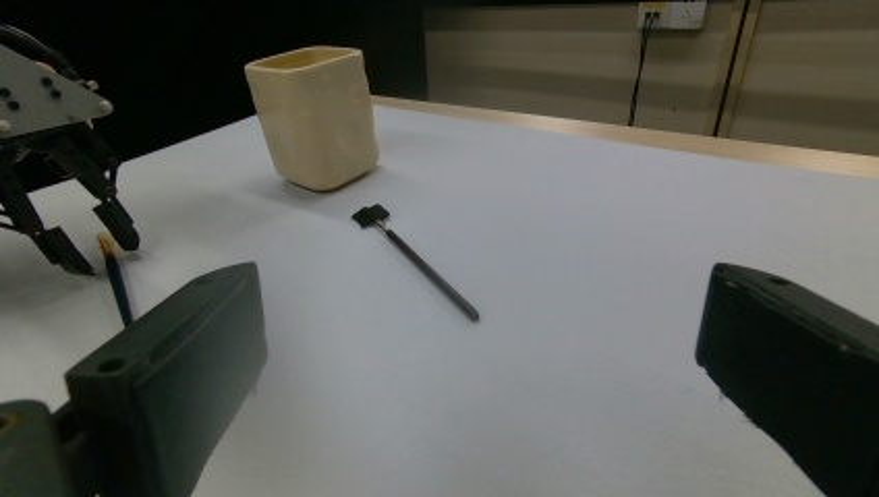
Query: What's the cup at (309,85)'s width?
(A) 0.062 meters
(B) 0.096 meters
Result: B
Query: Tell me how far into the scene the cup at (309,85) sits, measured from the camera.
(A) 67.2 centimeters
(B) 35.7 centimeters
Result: B
